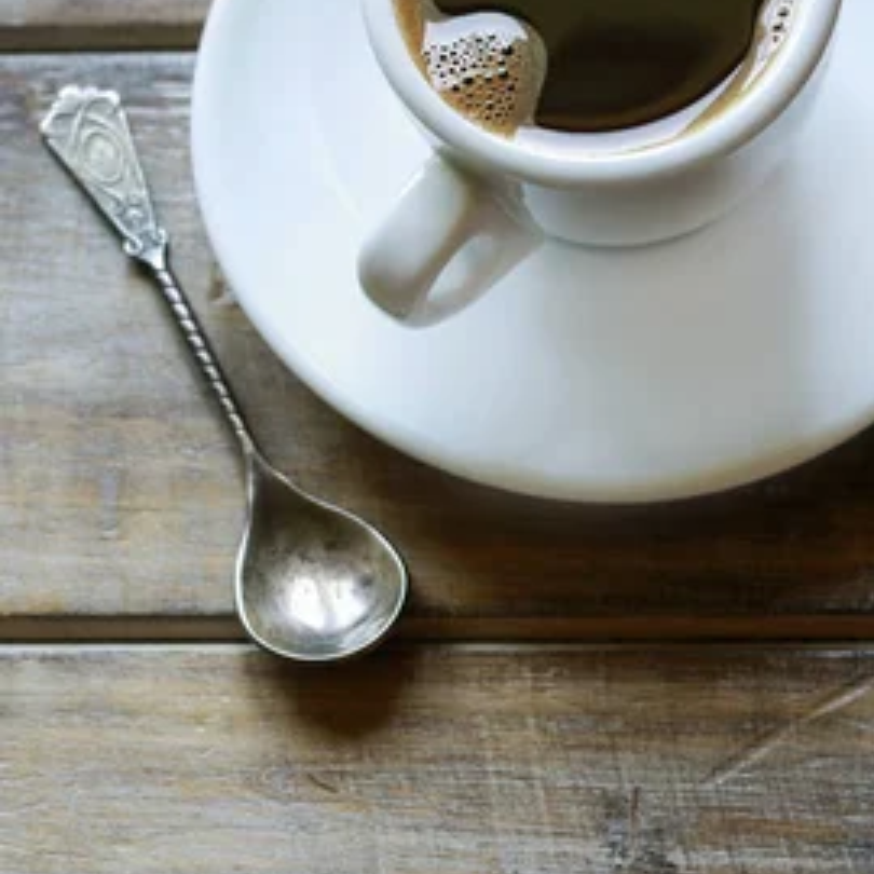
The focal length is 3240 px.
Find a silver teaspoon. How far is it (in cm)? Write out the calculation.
Location: (289, 529)
Opposite edges: (63, 89), (354, 652)
Apparent span = √((354 − 63)² + (652 − 89)²) = 634 px
Real span ≈ 9.3 cm
Distance = focal length × real span / apparent span = 3240 × 9.3 / 634 = 47.5 cm
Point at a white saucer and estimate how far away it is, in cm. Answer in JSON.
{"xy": [668, 309], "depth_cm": 45.7}
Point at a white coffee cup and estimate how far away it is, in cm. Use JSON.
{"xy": [561, 173], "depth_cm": 42.3}
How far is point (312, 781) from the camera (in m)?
0.47
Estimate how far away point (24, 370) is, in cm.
48.4
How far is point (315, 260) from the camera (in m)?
0.46
